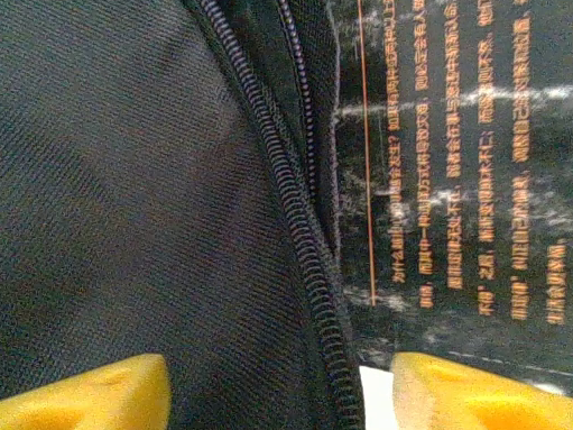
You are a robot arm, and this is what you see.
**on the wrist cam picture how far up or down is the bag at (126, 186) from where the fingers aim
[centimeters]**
Should be 2.5 centimeters up.

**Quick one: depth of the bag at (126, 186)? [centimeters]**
Estimated at 12.1 centimeters.

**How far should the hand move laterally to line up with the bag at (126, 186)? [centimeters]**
Best guess: 4.2 centimeters left.

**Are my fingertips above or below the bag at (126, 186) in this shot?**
In the shot, the fingertips are below the bag at (126, 186).

